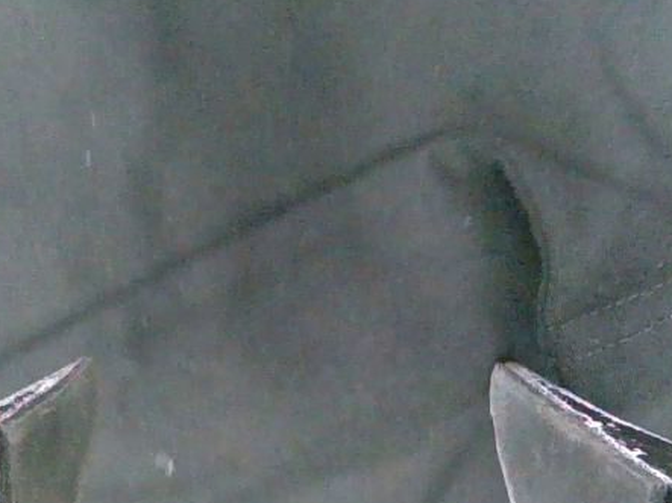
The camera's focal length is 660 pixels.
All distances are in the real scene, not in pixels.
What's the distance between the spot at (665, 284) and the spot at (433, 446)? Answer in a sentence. The segment joining the spot at (665, 284) and the spot at (433, 446) has a length of 6.4 centimeters.
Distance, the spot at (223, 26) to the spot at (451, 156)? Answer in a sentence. The direct distance between the spot at (223, 26) and the spot at (451, 156) works out to 5.5 centimeters.
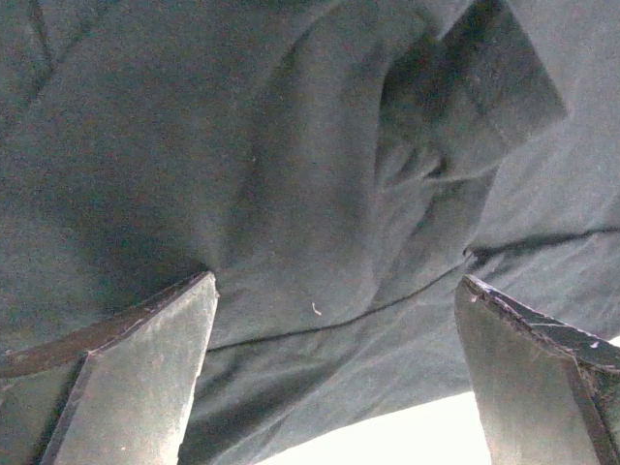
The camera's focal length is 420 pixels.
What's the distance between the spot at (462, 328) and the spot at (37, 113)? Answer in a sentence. The segment joining the spot at (462, 328) and the spot at (37, 113) has a length of 13.7 centimeters.
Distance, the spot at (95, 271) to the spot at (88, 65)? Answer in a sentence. The direct distance between the spot at (95, 271) and the spot at (88, 65) works out to 6.1 centimeters.
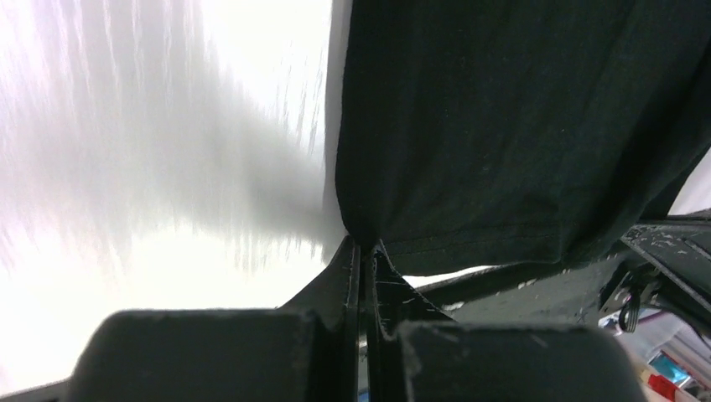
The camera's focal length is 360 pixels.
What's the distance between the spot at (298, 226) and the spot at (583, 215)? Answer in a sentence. The segment joining the spot at (298, 226) and the spot at (583, 215) has a length of 18.1 centimeters.
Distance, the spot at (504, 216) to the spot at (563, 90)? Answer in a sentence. The direct distance between the spot at (504, 216) and the spot at (563, 90) works out to 6.5 centimeters.
